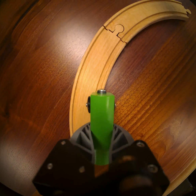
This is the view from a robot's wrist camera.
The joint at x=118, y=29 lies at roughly 0.12 m from the camera.
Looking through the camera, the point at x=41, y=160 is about 0.15 m away.
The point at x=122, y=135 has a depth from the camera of 0.09 m.
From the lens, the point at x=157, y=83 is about 0.13 m away.
